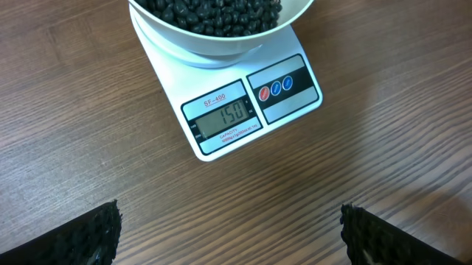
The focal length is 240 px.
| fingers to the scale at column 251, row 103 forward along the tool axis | 16.4 centimeters |
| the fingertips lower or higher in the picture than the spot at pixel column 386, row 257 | higher |
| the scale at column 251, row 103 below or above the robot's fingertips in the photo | above |
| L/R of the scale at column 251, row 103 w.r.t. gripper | right |
